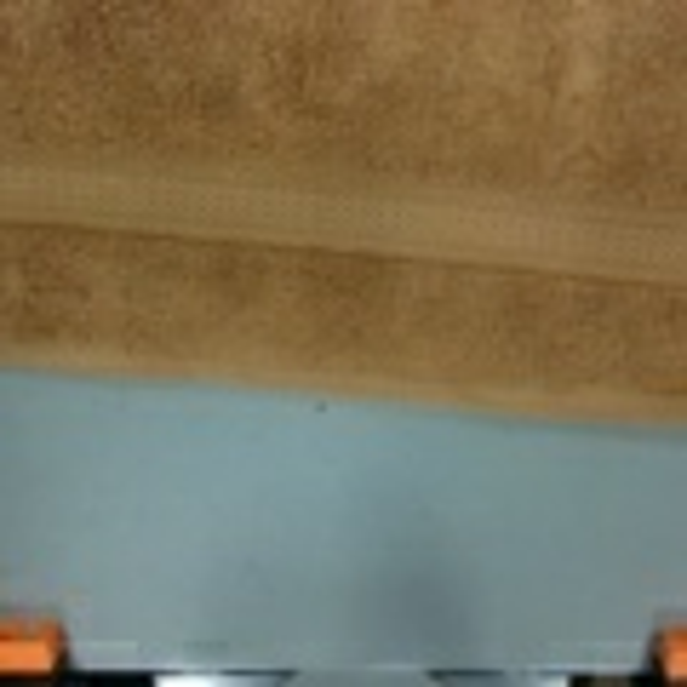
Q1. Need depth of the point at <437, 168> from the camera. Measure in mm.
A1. approximately 299 millimeters

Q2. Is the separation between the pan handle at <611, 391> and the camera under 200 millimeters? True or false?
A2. This photo doesn't show any pan handle.

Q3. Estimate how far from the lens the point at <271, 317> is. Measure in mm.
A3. approximately 322 millimeters

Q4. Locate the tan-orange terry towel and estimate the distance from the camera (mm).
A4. <346, 174>, 300 millimeters

